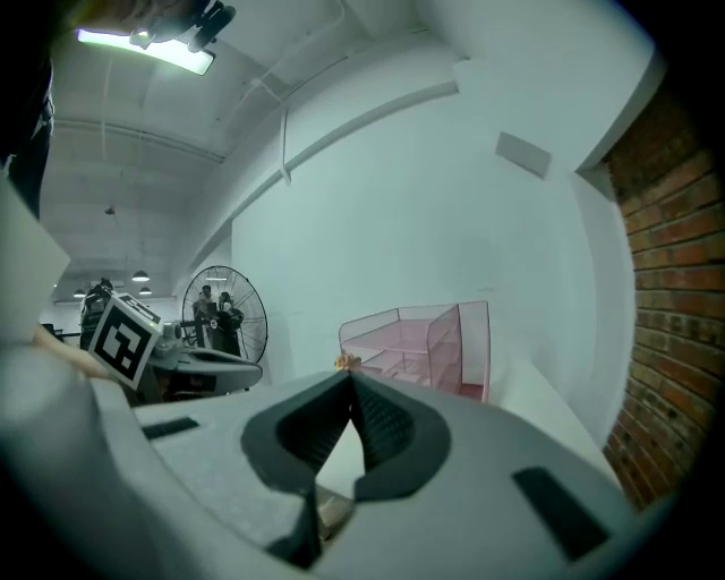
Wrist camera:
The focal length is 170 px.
[request] farther from camera: the spot at (198, 267) or the spot at (380, 262)?
[reply] the spot at (198, 267)
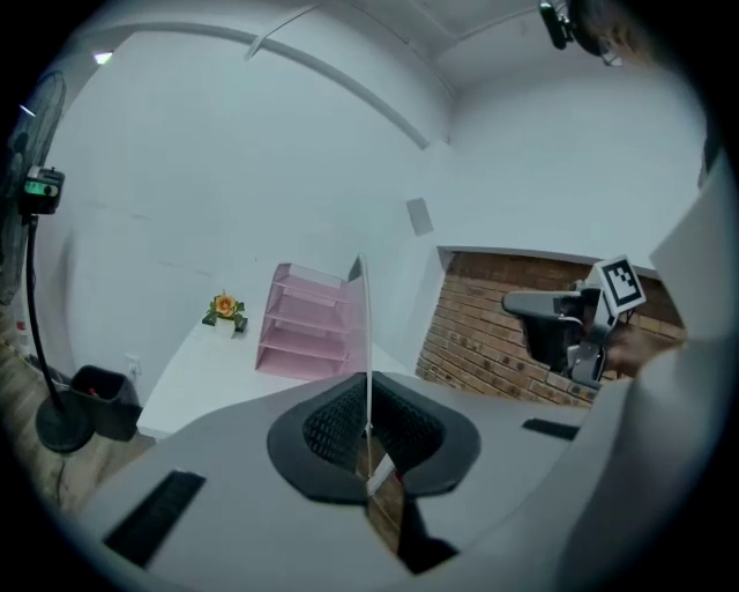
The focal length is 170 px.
[request] farther from camera: the spot at (238, 290) or the spot at (424, 304)?
[reply] the spot at (424, 304)
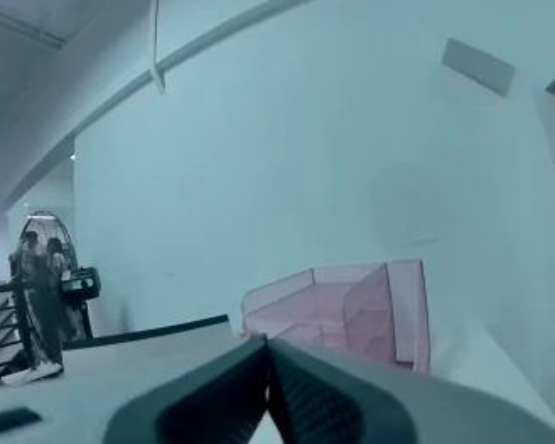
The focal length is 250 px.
[request] farther from camera: the spot at (476, 211) or the spot at (267, 142)?
[reply] the spot at (267, 142)
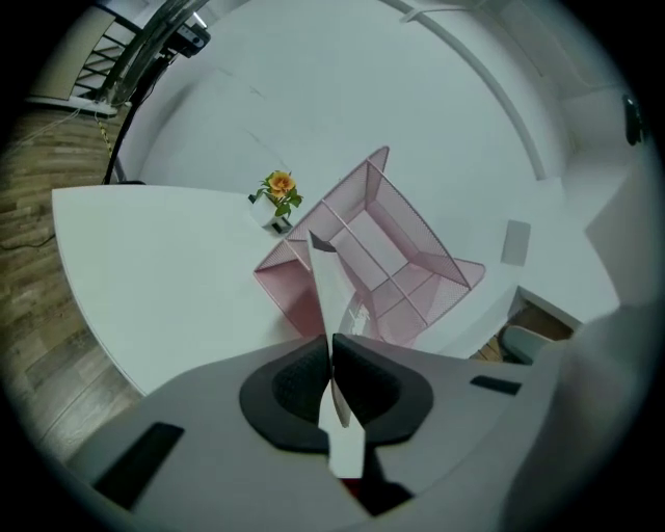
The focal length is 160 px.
[request] farther from camera: the shared desk organizer at (387, 242) or the spot at (312, 303)?
[reply] the shared desk organizer at (387, 242)
